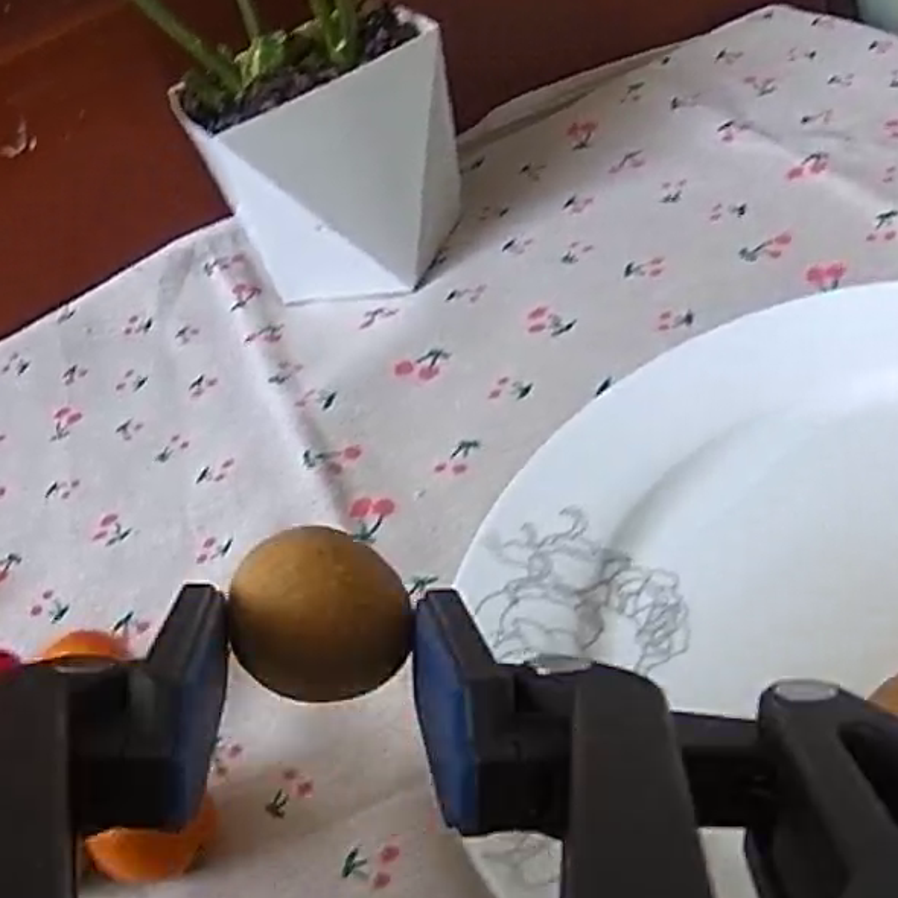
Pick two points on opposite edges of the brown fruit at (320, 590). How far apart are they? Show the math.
Real size ≈ 2.3 cm
Edges: (320, 527), (320, 703)
Size in pixels = 703 − 527 = 176 px
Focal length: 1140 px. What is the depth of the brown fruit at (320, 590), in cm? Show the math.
Depth = focal length × real size / size in pixels = 1140 × 2.3 / 176 = 14.9 cm
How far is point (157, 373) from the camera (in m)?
0.422
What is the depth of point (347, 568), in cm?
14.3
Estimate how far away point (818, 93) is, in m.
0.405
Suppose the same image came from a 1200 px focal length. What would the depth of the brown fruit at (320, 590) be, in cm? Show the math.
Depth = focal length × real size / size in pixels = 1200 × 2.3 / 176 = 15.7 cm
